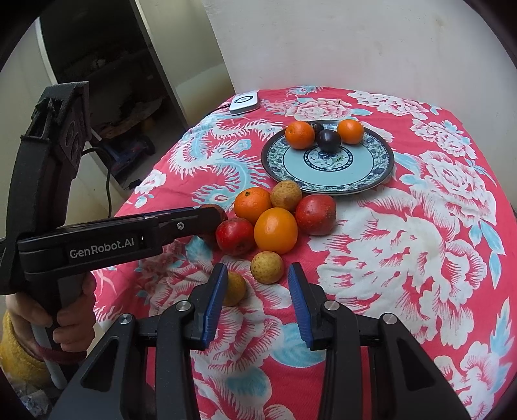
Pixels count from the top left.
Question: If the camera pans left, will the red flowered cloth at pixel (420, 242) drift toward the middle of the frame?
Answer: no

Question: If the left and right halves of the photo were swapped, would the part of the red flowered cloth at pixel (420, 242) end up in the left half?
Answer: yes

